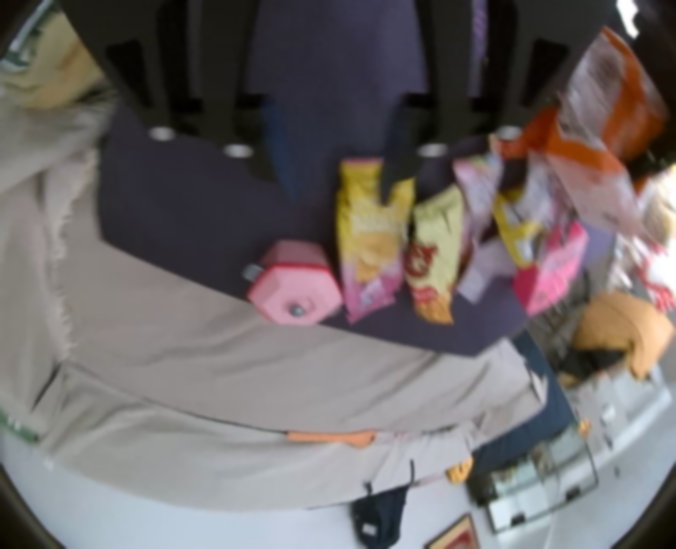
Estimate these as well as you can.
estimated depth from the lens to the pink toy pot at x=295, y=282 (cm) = 17.4
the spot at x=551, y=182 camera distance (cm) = 13.6
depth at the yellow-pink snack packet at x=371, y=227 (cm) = 16.9
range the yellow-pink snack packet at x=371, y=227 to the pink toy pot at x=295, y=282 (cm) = 6.2
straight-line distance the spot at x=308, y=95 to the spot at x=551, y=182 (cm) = 17.6
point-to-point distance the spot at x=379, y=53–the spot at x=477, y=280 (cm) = 23.0
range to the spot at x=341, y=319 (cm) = 26.7
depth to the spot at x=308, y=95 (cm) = 12.1
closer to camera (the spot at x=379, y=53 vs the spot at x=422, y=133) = spot at x=422, y=133
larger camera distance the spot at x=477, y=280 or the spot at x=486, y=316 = spot at x=486, y=316
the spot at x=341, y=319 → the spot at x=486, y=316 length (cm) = 21.6
